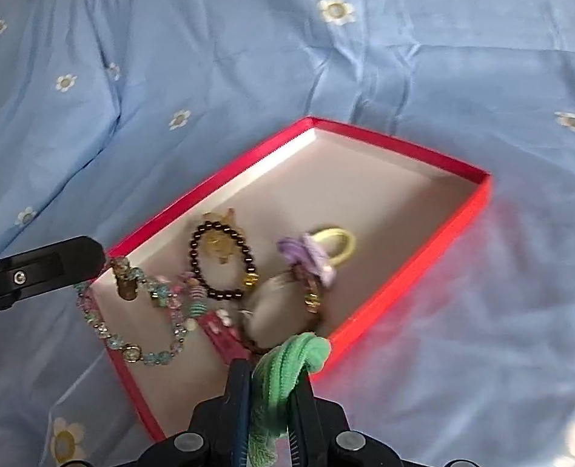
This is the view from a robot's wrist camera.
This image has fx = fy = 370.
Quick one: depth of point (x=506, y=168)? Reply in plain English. The distance between the lens and point (x=506, y=168) is 26.9 cm.
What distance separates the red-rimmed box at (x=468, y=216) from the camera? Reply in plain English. The red-rimmed box at (x=468, y=216) has a depth from the camera of 24.6 cm.
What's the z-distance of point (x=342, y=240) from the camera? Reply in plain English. Point (x=342, y=240) is at a depth of 27.7 cm.
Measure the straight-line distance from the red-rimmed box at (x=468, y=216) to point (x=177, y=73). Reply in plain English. The segment joining the red-rimmed box at (x=468, y=216) and point (x=177, y=73) has a length of 58.8 cm.
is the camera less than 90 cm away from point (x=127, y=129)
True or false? true
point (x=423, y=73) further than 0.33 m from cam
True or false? true
